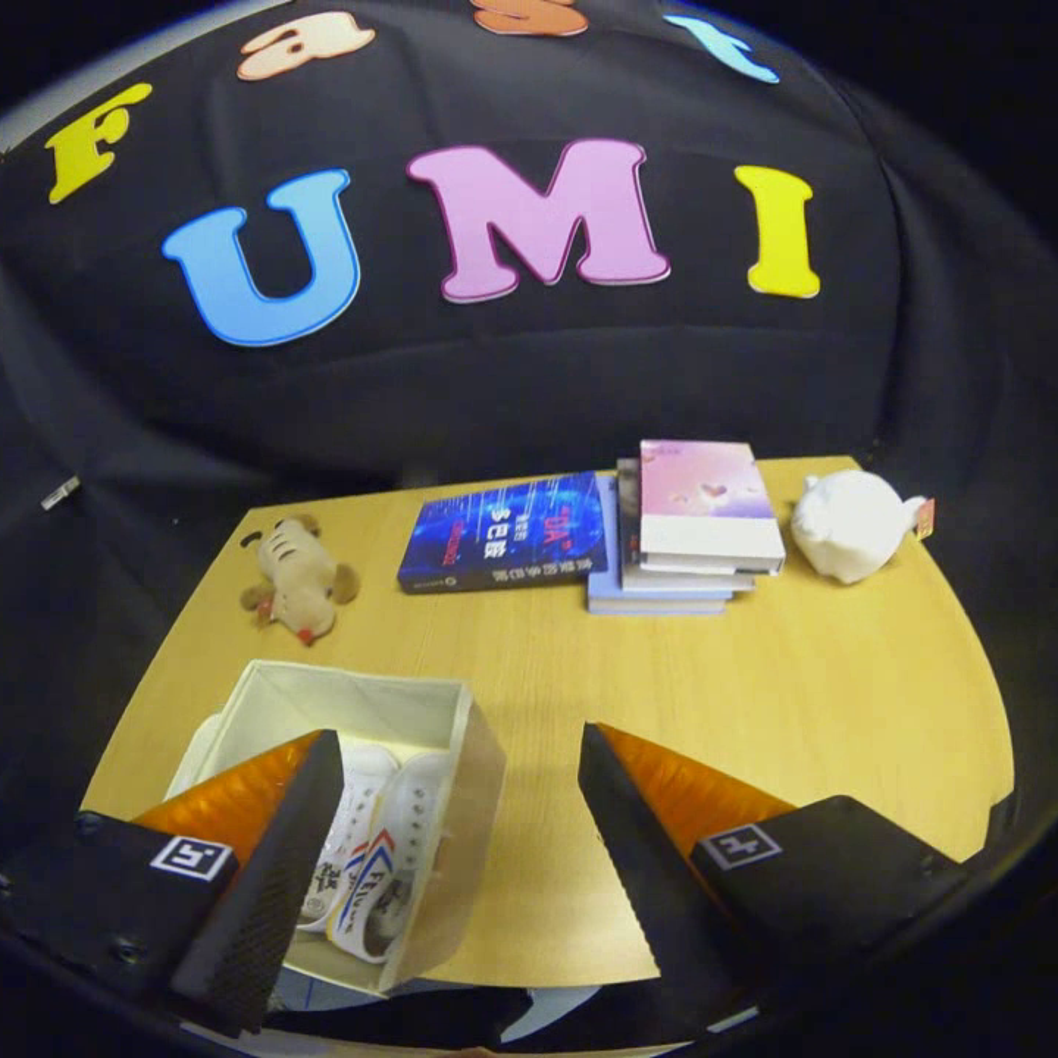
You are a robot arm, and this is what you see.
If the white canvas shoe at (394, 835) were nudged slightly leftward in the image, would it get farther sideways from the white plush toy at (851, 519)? Yes.
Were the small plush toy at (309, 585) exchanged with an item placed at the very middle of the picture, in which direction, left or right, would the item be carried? Left.
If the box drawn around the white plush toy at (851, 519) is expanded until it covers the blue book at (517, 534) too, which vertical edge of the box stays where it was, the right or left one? Right.
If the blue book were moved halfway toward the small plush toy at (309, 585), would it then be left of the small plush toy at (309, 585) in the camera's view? No.
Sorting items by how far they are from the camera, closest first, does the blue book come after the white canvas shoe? Yes.
